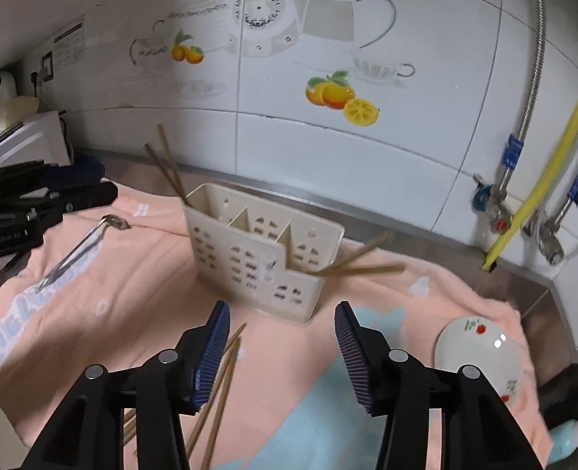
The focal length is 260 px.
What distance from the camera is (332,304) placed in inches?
15.27

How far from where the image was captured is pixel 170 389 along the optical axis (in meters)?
0.059

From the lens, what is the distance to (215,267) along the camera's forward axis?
1.125 ft

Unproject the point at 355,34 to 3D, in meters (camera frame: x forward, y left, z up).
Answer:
(0.239, -0.083, 0.243)

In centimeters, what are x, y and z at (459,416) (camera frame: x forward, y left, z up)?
(4.4, -4.6, -4.7)

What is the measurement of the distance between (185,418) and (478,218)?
19.05 inches

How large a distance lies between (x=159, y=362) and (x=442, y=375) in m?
0.090

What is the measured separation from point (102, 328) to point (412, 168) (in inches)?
19.59

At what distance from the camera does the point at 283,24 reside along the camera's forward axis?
0.254m

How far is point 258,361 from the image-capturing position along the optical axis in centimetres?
30.4

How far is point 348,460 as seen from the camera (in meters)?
0.209

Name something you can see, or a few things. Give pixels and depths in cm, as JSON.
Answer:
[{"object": "white slotted utensil caddy", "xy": [260, 259], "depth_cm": 28.9}, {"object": "metal spoon", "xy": [114, 221], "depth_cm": 42.1}]

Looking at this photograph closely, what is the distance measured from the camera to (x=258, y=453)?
8.35 inches

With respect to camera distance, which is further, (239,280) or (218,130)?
(218,130)

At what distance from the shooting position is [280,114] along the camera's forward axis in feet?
1.108

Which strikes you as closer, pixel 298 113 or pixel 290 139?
pixel 298 113

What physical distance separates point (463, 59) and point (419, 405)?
35.0cm

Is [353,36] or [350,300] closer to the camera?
[353,36]
